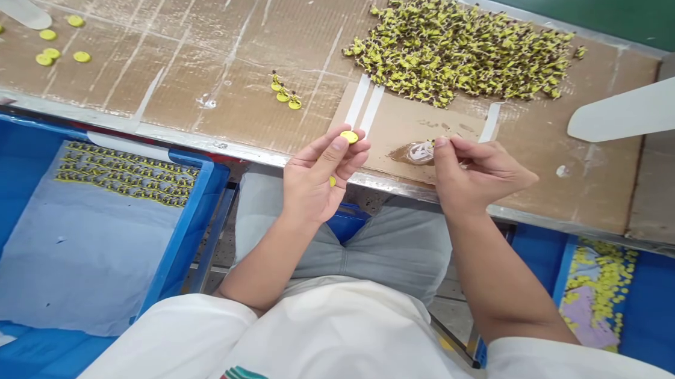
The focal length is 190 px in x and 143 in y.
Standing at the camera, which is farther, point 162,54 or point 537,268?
point 537,268

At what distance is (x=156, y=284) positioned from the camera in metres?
0.321

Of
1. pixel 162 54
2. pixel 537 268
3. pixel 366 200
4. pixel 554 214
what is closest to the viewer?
pixel 162 54

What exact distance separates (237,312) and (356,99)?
1.315 ft

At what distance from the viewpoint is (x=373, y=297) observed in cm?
30.2

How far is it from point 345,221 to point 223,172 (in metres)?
0.386

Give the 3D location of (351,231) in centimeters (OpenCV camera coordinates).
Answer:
(4.2, 17.5, 60.9)

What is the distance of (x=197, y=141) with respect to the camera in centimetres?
23.7

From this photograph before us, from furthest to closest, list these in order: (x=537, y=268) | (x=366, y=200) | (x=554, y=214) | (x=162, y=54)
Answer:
1. (x=366, y=200)
2. (x=537, y=268)
3. (x=554, y=214)
4. (x=162, y=54)

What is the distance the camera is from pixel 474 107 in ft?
1.002

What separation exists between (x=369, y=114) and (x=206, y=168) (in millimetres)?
318

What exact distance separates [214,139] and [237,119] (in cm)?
4.9

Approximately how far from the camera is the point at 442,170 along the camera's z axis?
0.736 ft

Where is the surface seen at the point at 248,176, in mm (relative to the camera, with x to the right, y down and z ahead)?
(-190, -36, 381)

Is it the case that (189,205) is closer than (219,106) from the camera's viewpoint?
No

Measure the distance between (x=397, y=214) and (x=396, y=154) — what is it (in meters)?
0.218

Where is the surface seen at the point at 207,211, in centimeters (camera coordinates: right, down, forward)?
(-31.7, 7.2, 43.0)

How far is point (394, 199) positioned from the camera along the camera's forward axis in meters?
0.497

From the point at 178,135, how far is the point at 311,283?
37.2 cm

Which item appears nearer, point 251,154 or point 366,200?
point 251,154

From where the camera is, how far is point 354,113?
0.269m

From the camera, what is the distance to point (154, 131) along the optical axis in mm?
225

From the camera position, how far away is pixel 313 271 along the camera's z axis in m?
0.359
